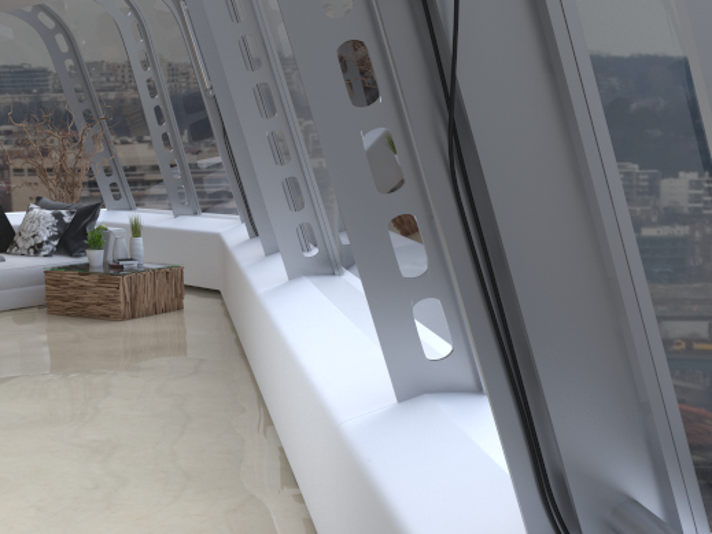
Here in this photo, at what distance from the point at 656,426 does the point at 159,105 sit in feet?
35.8

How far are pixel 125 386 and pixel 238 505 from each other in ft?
8.93

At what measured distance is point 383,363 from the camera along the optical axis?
4.78 m

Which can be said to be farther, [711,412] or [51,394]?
[51,394]

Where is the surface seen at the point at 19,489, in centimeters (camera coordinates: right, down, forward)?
(-157, 104, 552)

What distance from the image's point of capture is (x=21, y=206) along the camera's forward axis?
13867 mm

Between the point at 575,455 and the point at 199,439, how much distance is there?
4114 mm

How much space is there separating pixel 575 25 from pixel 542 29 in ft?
0.35

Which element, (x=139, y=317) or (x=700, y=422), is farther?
(x=139, y=317)

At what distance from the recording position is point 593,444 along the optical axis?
257 centimetres

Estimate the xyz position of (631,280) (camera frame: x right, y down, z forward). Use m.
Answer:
(0.55, 0.03, 2.49)

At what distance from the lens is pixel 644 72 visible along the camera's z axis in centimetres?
212

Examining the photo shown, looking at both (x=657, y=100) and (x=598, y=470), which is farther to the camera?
(x=598, y=470)

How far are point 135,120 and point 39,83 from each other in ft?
4.21

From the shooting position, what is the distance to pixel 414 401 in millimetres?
4130

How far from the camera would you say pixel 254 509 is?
5235 mm

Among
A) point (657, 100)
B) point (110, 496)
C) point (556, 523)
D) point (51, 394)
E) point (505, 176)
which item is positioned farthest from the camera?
point (51, 394)

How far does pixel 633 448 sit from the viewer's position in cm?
259

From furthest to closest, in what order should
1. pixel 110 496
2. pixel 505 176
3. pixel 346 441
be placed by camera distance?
pixel 110 496 > pixel 346 441 > pixel 505 176

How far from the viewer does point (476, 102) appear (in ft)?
8.05

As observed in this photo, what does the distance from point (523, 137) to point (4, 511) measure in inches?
140

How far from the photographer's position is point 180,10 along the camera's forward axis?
33.5 ft

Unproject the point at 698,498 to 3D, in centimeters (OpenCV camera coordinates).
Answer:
(69, 47, 249)
